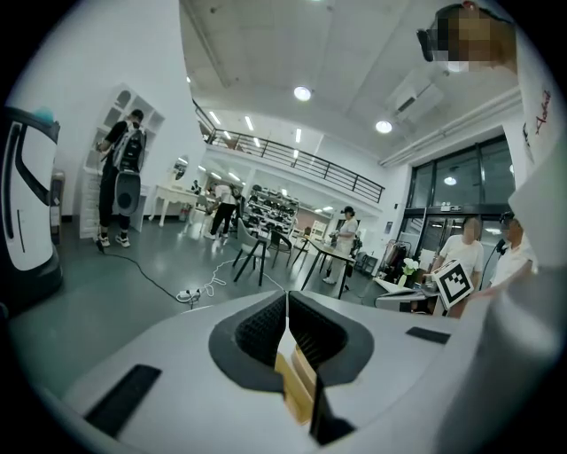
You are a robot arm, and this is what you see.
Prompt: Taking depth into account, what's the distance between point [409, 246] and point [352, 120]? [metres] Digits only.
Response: 4.945

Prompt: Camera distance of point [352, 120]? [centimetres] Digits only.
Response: 411.6

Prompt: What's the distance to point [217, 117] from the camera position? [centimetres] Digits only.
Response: 610.0

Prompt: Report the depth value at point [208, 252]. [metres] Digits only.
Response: 2.043

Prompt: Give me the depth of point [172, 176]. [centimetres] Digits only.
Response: 223.3

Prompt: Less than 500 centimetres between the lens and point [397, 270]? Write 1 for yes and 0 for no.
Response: 1

